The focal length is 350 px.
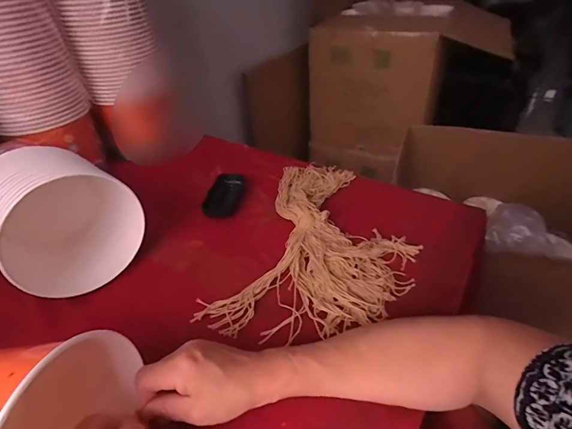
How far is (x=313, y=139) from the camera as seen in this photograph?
1.574 meters

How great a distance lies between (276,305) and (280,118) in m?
1.248

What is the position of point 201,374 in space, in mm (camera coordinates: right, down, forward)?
(-74, 141, 306)

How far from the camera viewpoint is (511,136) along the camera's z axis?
37.89 inches

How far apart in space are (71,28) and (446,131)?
3.100 ft

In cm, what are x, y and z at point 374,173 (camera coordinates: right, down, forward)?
(36.0, -16.7, 142.3)

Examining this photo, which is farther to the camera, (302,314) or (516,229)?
(516,229)

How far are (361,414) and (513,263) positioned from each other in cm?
50.9

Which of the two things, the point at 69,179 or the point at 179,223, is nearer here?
the point at 69,179

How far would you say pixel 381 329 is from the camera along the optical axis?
0.353 meters

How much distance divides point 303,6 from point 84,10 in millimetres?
825

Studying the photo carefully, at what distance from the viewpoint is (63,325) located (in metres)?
0.476

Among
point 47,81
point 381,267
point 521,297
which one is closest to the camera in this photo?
point 381,267

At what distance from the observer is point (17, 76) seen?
54.6 centimetres

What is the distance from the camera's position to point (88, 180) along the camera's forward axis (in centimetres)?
42.6

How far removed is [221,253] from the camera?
0.524 m

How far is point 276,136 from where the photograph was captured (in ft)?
5.409

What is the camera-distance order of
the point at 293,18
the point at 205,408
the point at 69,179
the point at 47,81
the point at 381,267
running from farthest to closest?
the point at 293,18
the point at 47,81
the point at 381,267
the point at 69,179
the point at 205,408

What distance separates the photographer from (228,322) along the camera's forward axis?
16.77 inches

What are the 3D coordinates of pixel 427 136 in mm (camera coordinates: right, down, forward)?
(432, -238, 1065)

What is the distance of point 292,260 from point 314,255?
0.032 metres

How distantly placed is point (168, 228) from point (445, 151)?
0.888m

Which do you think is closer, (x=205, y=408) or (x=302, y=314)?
(x=205, y=408)
